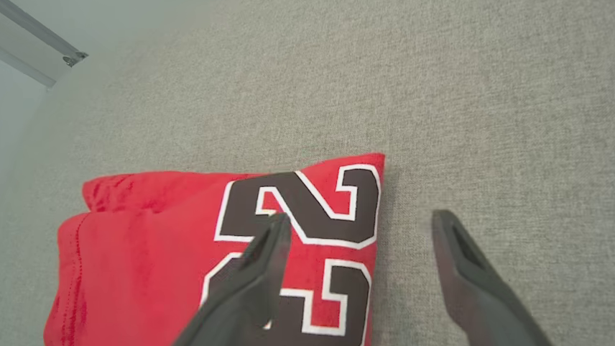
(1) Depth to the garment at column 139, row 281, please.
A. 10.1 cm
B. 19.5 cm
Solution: B
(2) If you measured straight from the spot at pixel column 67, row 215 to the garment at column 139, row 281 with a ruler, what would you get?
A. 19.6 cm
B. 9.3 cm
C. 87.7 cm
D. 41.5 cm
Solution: A
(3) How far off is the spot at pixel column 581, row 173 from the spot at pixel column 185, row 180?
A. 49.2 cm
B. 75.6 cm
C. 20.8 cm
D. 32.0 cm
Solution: C
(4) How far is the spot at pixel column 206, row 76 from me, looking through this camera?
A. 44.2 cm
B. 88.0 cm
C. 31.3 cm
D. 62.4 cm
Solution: C
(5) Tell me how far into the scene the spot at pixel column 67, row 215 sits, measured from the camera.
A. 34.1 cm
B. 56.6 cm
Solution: A
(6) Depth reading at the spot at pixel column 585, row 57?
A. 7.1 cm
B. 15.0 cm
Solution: B
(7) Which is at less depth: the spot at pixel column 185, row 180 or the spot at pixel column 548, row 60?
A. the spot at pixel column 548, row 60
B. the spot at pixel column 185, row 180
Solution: A
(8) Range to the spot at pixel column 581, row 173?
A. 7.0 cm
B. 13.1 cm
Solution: B
